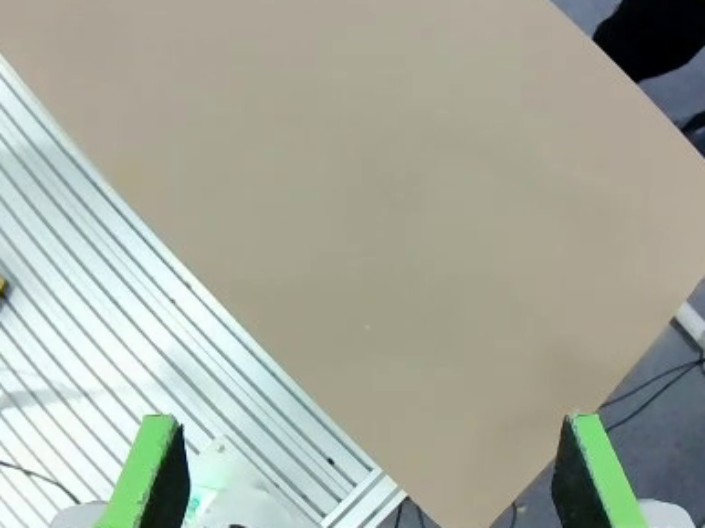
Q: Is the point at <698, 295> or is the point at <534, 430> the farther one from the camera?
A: The point at <698, 295>.
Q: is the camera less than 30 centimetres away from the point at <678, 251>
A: No.
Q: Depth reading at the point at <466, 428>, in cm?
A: 75.3 centimetres.
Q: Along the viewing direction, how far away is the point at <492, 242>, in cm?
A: 78.7 centimetres.
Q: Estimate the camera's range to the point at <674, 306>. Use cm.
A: 79.4 centimetres.
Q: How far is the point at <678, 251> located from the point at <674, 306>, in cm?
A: 7.3 centimetres.
